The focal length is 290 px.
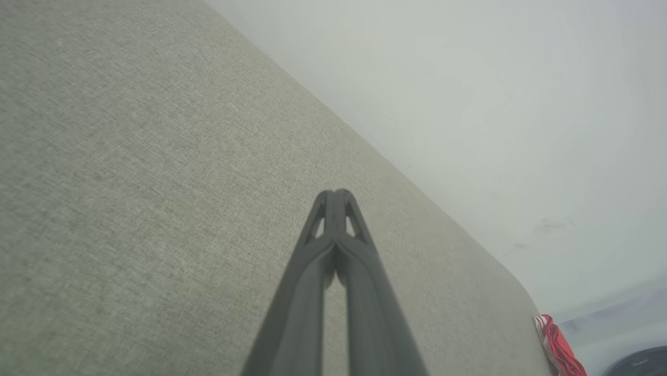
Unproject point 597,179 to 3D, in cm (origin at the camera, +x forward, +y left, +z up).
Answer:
(65.6, -63.8, 2.1)

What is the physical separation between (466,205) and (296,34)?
0.580 metres

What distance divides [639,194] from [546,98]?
0.402 meters

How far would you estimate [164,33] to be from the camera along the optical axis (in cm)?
27.1

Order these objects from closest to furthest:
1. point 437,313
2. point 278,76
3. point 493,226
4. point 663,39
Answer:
point 437,313
point 278,76
point 663,39
point 493,226

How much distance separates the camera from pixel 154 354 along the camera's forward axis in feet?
0.472

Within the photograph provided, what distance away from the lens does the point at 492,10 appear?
1.588 ft

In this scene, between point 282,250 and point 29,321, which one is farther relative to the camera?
point 282,250

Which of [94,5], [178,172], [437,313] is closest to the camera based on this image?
[178,172]

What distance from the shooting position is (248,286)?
0.627 feet

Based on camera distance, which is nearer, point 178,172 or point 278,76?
point 178,172

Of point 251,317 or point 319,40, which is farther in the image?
point 319,40

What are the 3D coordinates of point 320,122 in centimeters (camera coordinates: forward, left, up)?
(37.4, 1.6, 8.5)

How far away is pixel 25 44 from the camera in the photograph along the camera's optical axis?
0.578ft

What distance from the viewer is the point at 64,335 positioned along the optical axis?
0.415 feet

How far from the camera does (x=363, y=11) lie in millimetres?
513

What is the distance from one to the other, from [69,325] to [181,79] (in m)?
0.195

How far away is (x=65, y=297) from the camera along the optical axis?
0.435ft

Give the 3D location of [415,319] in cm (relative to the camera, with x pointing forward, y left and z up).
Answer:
(27.4, -7.7, -12.4)

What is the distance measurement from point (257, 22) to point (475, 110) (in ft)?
1.550

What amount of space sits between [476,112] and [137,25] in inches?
23.20

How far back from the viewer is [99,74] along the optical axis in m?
0.199

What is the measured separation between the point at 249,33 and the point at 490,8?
0.446 metres
